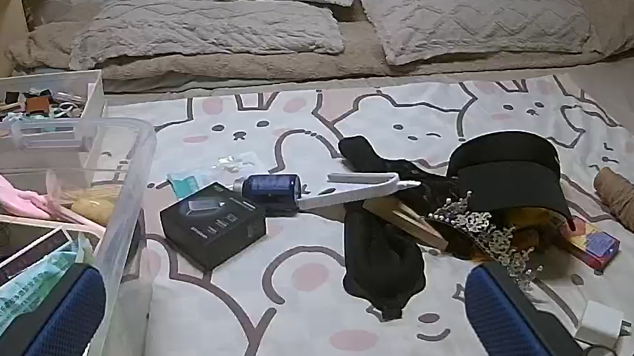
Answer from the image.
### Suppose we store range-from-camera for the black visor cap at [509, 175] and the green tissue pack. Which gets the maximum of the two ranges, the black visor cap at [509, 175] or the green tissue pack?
the black visor cap

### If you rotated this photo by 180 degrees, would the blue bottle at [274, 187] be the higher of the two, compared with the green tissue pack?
no

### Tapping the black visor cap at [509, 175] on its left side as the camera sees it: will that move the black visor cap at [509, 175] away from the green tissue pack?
yes

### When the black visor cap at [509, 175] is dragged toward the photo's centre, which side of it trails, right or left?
right

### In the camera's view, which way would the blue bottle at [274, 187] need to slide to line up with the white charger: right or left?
right

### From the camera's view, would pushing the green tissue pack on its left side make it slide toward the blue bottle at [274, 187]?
yes

